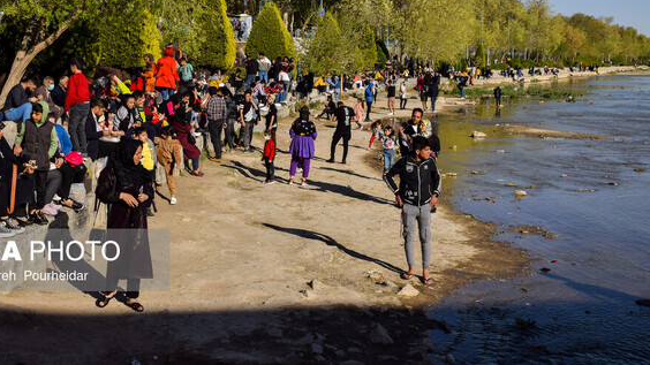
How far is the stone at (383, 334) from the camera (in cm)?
723.0
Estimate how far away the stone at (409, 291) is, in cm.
869.5
